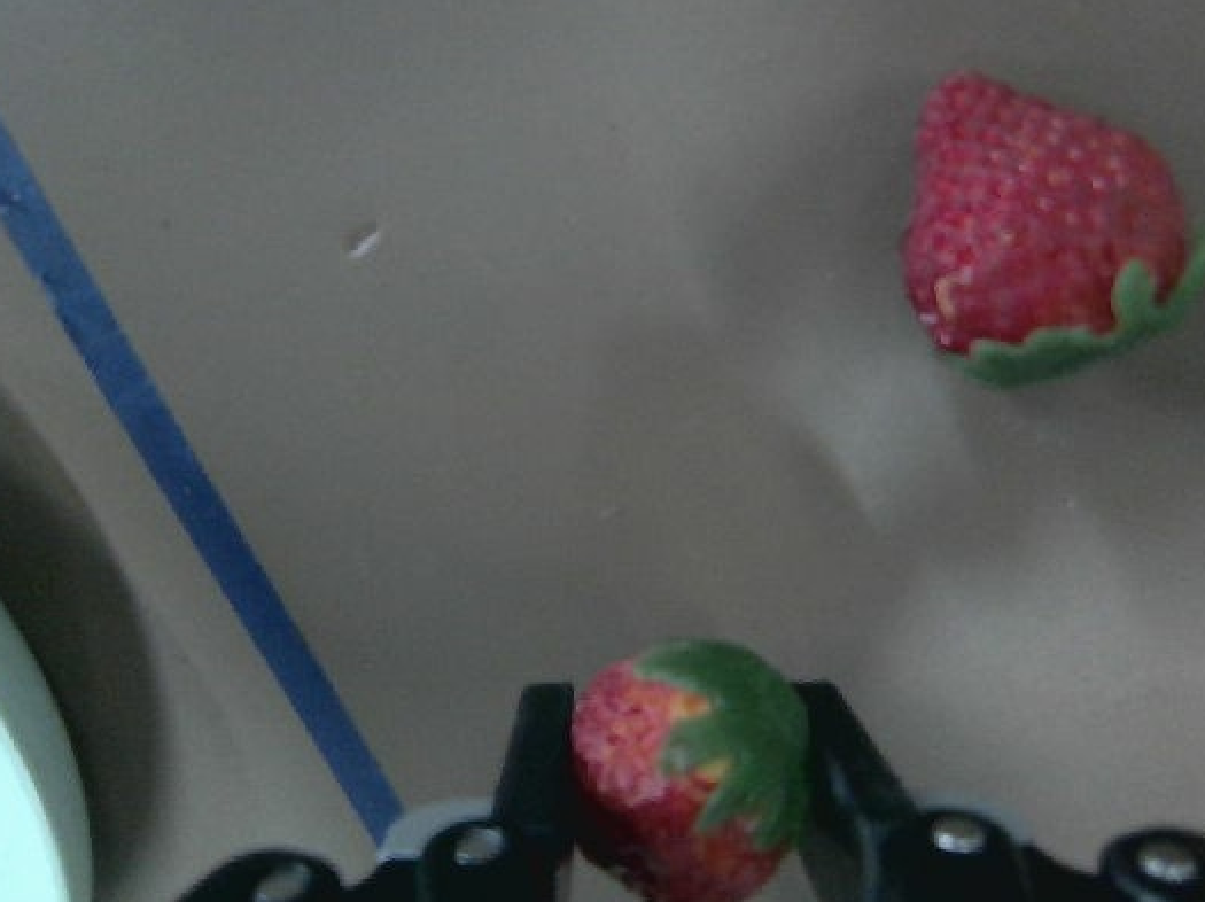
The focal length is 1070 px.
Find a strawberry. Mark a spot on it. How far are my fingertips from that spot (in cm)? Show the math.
Where the fingertips would meet: at (681, 747), depth ~ 16.0 cm
Strawberry: at (1052, 255), depth ~ 10.9 cm
Ahead = object depth - fingertip depth = 10.9 - 16.0 = -5.1 cm
Right of the fingertips ~ 3.4 cm
Down from the fingertips ~ -6.9 cm
Distance = sqrt(ahead**2 + right**2 + down**2) = sqrt((-5.1)**2 + 3.4**2 + (-6.9)**2) = 9.2 cm
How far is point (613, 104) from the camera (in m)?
0.14
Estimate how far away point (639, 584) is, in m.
0.17
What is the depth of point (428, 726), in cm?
18.5
